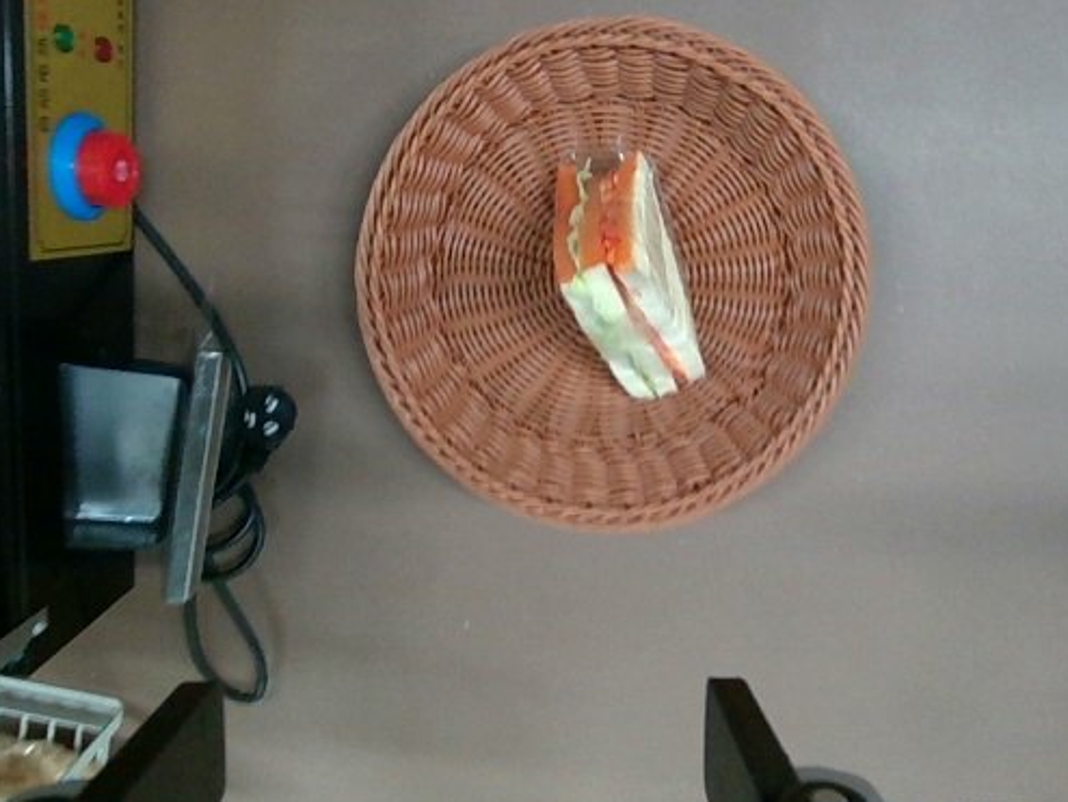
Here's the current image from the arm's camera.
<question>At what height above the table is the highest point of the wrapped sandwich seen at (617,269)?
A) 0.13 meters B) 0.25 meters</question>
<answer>A</answer>
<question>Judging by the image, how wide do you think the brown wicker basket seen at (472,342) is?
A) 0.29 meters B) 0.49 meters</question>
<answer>A</answer>
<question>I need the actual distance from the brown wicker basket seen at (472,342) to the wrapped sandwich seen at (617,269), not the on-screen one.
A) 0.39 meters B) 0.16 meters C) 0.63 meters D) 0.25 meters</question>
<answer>B</answer>
